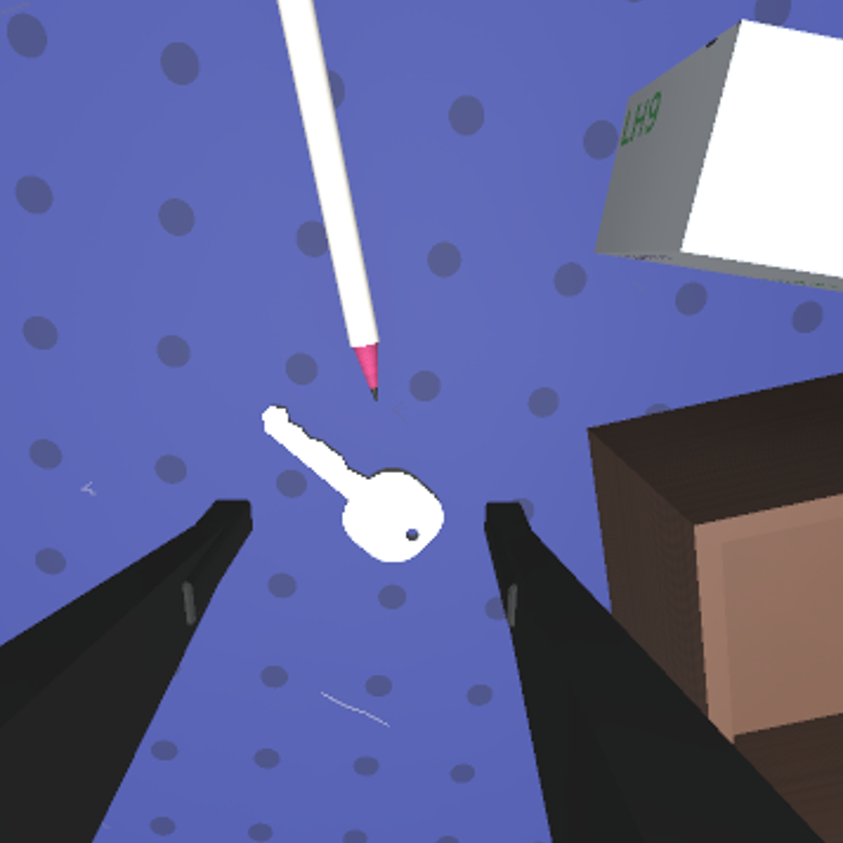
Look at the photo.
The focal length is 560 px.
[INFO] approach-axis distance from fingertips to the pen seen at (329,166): 28 millimeters
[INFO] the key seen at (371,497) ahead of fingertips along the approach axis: 33 millimeters
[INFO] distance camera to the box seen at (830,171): 94 millimeters
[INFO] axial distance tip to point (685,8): 38 millimeters
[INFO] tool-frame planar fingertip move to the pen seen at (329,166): Left: 9 millimeters, up: 72 millimeters
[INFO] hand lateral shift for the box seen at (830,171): Right: 79 millimeters
